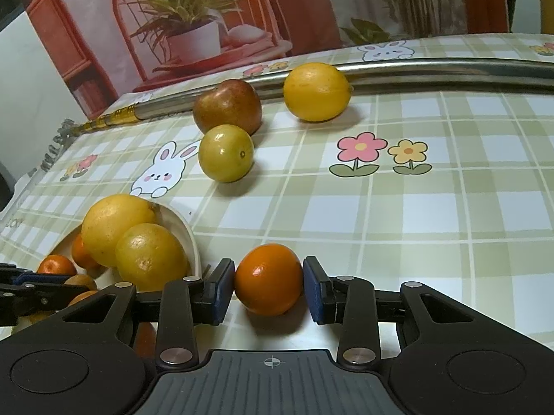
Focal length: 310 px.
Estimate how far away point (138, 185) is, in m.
0.321
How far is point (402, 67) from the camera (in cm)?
26.9
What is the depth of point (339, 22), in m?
0.577
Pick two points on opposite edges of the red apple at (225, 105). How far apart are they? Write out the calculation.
True size: about 6.6 cm
Endpoints: (194, 105), (261, 107)
Size in the image = sqrt((261 - 194)^2 + (107 - 105)^2) = 67 px
